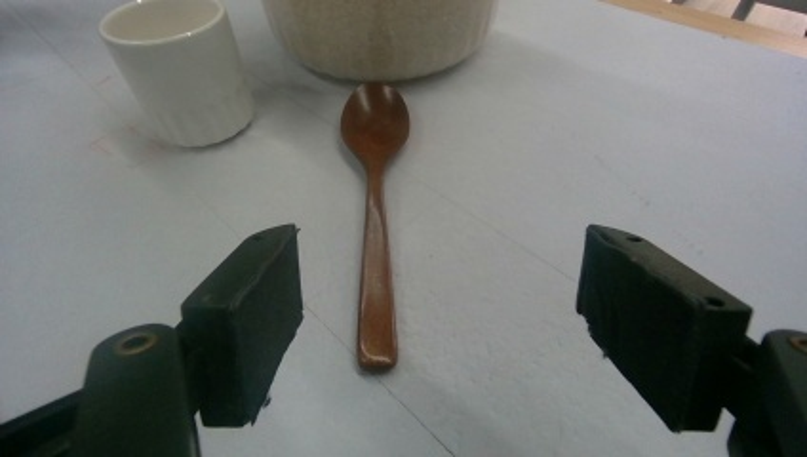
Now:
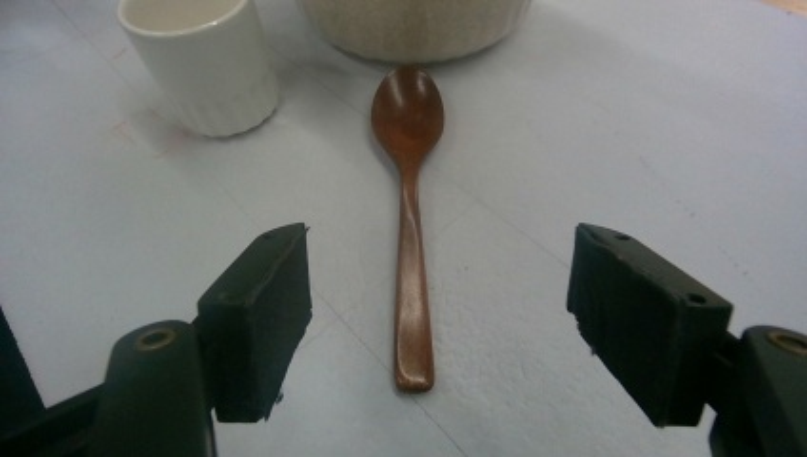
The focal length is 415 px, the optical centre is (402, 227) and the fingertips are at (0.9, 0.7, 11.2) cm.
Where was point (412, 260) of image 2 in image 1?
[375, 249]
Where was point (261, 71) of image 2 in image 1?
[235, 83]
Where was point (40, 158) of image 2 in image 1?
[17, 171]
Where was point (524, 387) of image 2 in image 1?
[489, 364]
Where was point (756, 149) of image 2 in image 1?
[703, 147]
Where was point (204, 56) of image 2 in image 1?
[179, 64]
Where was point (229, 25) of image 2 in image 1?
[203, 36]
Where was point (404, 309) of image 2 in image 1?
[367, 293]
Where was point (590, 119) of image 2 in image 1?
[549, 125]
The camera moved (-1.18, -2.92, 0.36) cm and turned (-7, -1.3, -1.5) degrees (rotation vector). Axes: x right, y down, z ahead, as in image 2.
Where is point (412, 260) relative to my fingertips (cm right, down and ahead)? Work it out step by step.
Match in image 1: (375, 249)
Lens distortion: small
Corrected for the turn = (375, 249) rotated by (7, 1.3, 1.5) degrees = (385, 198)
Disparity in y = 198 - 260 = -62 px
Pixels from centre = 198 - 227 = -29 px
Depth = (focal length * move down - pixels from centre * move ahead) / disparity = (415 * (-2.92) - (-29) * 0.36) / (-62) = (-1211.8 - (-10.44)) / (-62) = -1201.36 / (-62) = 19.4 cm
Right of the camera = (x - centre x) * depth / focal length = (412 - 402) * 19.4 / 415 = 0.5 cm
Down from the camera = (y - centre y) * depth / focal length = (260 - 227) * 19.4 / 415 = 1.5 cm
Offset = (right, down, depth) - fingertips = (0.5, 1.5, 19.4) - (0.9, 0.7, 11.2) = (-0.4, 0.8, 8.2) cm
Between the fingers? no
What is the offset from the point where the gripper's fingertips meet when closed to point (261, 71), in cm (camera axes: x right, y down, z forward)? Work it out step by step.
Match in image 1: (235, 83)
Lens distortion: small
Corrected for the turn = (235, 83) rotated by (7, 1.3, 1.5) degrees = (242, 20)
Disparity in y = 20 - 71 = -51 px
Pixels from centre = 20 - 227 = -207 px
Depth = (focal length * move down - pixels from centre * move ahead) / disparity = (415 * (-2.92) - (-207) * 0.36) / (-51) = (-1211.8 - (-74.52)) / (-51) = -1137.28 / (-51) = 22.3 cm
Right of the camera = (x - centre x) * depth / focal length = (261 - 402) * 22.3 / 415 = -7.6 cm
Down from the camera = (y - centre y) * depth / focal length = (71 - 227) * 22.3 / 415 = -8.4 cm
Offset = (right, down, depth) - fingertips = (-7.6, -8.4, 22.3) - (0.9, 0.7, 11.2) = (-8.5, -9.1, 11.1) cm
Between the fingers? no
